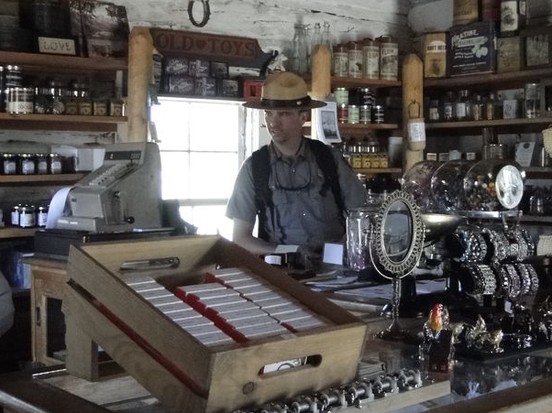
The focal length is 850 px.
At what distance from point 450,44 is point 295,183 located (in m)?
2.44

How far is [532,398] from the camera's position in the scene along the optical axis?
145 cm

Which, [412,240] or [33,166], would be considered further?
[33,166]

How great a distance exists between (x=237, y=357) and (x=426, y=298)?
1.10 meters

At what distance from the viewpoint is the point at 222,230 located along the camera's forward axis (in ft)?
20.0

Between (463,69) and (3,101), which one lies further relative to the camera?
(463,69)

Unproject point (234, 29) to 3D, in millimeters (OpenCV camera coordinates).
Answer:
(-291, -1237, 5908)

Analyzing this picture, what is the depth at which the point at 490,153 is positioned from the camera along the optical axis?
19.0ft

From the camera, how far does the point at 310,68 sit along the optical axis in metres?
6.03

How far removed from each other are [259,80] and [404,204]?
406cm

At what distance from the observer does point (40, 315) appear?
3507 mm

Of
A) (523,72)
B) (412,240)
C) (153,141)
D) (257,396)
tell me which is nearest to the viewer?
(257,396)

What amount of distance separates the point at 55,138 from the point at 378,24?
2946 millimetres

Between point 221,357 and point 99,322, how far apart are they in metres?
0.27

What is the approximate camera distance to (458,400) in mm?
1431

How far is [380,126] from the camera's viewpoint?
20.1 ft

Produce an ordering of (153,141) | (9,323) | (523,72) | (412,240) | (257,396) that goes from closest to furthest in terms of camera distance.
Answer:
(257,396) → (412,240) → (9,323) → (153,141) → (523,72)

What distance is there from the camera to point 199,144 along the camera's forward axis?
19.4 ft

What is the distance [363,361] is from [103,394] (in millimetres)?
492

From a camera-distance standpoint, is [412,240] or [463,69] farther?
[463,69]

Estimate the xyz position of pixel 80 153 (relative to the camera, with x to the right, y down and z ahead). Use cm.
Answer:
(-111, -30, 484)

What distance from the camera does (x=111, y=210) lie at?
345 centimetres

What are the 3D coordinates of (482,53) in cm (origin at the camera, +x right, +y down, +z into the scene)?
(143, -106, 581)
